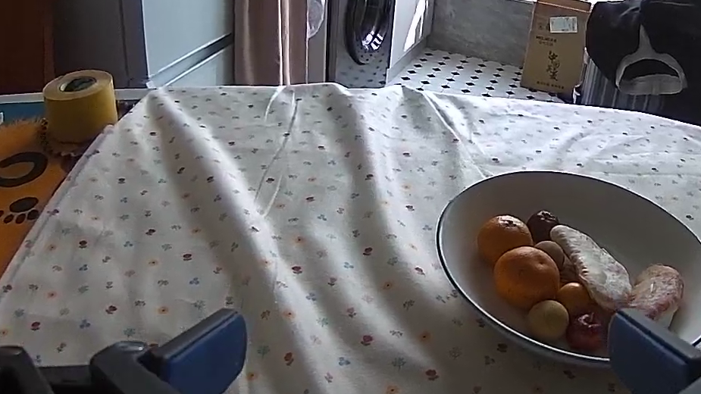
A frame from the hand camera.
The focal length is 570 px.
If this picture were projected onto a translucent screen, which side would the orange at (526, 274) be on for someone watching from behind it: left or right?
=> left
Taking max over x of the image's centre point and the orange at (526, 274), which would be picked, the object or the centre?
=> the object
